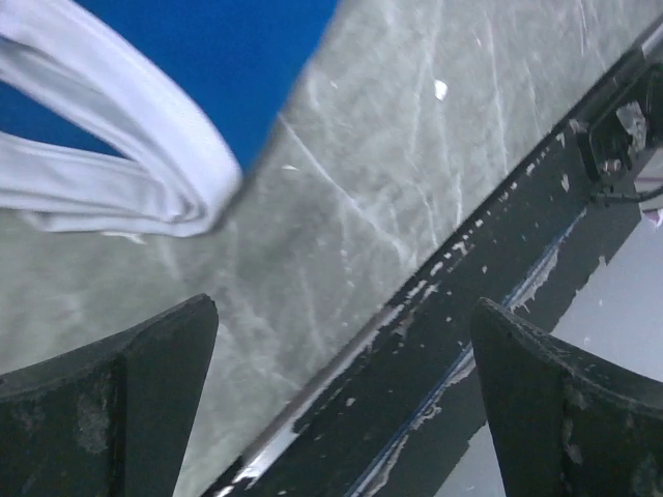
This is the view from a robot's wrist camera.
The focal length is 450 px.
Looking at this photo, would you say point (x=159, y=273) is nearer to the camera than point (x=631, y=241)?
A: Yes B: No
A
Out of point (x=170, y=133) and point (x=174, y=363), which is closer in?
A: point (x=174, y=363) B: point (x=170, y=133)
A
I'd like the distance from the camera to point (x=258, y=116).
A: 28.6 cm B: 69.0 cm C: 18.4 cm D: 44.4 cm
C
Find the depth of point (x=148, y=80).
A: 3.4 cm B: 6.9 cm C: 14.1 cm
C
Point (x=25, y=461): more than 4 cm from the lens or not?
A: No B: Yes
B
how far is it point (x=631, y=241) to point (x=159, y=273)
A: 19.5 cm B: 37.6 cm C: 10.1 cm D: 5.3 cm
B
